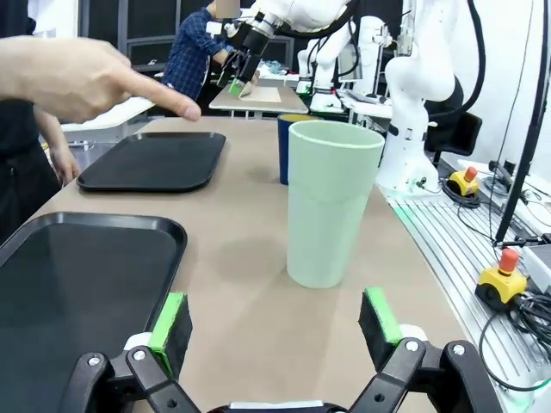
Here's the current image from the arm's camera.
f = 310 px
| farther one between the tumbler seen at <332, 203> and the point at <448, 287> | point at <448, 287> |
| sensor-to-point at <463, 205> distance (mm) | 857 |
| depth order the point at <516, 139> vs the point at <150, 143> - farther | point at <516, 139> |
| the point at <461, 164> depth value (mm) | 1068 |
| depth reading for the point at <268, 337> (mm) | 259 |
